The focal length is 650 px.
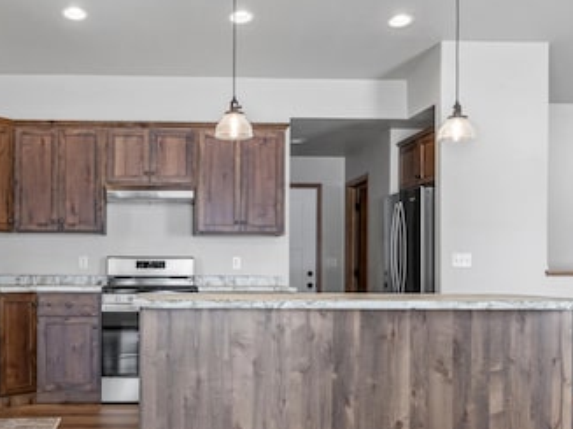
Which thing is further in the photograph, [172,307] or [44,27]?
[44,27]

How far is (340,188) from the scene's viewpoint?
838 cm

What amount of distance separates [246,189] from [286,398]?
273 centimetres

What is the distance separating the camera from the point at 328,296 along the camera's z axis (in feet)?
11.4

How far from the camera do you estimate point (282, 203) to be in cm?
578

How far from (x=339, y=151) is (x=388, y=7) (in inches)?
118

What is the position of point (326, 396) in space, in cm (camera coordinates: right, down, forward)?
(20, 93, 332)

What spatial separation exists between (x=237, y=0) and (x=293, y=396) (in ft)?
9.95

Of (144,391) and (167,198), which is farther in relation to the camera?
(167,198)

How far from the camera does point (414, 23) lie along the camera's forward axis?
5348 millimetres

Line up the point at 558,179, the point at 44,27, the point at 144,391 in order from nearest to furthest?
the point at 144,391 < the point at 44,27 < the point at 558,179

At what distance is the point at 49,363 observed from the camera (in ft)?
16.2

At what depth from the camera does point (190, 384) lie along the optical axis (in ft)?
10.5

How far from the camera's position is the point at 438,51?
5.58 m

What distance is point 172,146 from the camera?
5.62 meters

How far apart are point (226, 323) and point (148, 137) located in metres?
2.77

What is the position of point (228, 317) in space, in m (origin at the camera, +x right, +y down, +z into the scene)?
(-0.30, 0.53, 3.28)

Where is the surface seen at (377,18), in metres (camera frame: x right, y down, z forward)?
(0.66, -1.48, 5.26)

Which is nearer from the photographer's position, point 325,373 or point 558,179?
point 325,373

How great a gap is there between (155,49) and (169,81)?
0.51 metres

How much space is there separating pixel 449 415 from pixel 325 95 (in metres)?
3.50

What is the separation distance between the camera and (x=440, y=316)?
348cm

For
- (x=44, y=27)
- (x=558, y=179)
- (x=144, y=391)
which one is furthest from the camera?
(x=558, y=179)
